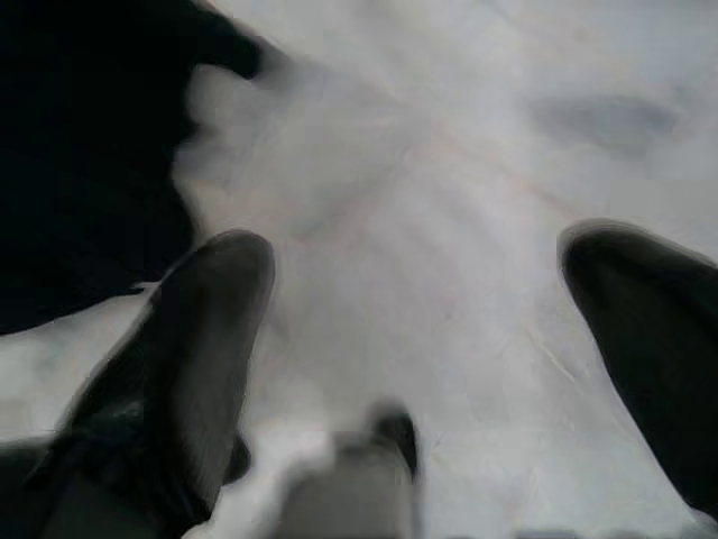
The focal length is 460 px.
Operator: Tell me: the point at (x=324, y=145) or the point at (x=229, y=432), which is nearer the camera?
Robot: The point at (x=229, y=432) is nearer.
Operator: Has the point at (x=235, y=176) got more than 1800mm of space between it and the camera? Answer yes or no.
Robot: no
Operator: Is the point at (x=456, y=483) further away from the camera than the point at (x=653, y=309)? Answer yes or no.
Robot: yes
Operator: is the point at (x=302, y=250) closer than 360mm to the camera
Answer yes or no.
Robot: no
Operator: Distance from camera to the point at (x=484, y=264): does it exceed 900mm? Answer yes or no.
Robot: no
